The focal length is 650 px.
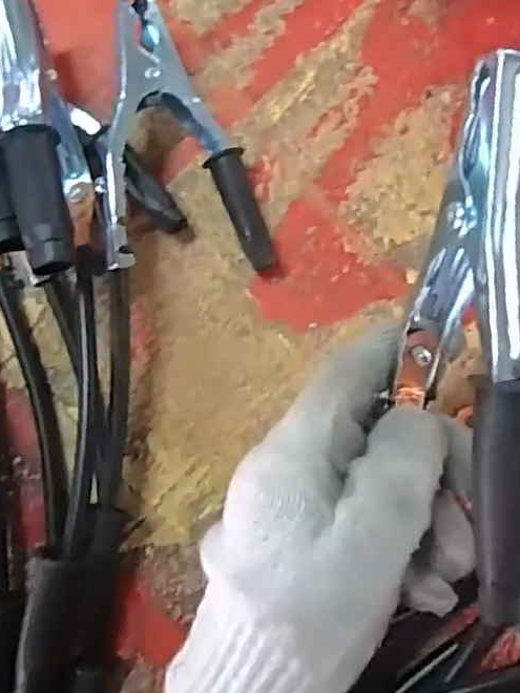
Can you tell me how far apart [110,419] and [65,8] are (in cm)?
22.1

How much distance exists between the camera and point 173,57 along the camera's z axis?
12.11 inches

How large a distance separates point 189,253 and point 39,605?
172 millimetres

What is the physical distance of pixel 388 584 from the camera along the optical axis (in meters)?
0.203

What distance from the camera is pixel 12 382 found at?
0.328m

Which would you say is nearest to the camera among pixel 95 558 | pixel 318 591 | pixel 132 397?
pixel 318 591

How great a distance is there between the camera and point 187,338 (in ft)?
1.089

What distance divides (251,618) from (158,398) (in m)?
0.144

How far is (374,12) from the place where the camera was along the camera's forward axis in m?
0.343

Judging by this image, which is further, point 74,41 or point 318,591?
point 74,41

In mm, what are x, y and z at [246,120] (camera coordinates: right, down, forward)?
(-7, -120, 337)

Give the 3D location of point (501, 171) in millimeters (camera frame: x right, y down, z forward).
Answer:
(63, -46, 168)

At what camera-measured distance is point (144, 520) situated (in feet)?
1.073

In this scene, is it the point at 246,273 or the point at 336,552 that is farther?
the point at 246,273

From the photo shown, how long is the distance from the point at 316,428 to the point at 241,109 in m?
0.196

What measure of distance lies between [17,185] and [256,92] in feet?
0.478

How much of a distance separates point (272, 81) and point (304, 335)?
0.449 feet

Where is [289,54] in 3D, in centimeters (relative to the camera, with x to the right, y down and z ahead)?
(1.6, -15.8, 34.1)

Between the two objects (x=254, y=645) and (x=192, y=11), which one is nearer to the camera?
(x=254, y=645)

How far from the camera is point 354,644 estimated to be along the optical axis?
204 mm

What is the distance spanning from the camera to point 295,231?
1.094 feet

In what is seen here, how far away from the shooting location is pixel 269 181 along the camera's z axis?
1.100ft

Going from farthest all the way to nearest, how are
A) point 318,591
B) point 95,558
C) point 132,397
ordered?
point 132,397 > point 95,558 > point 318,591
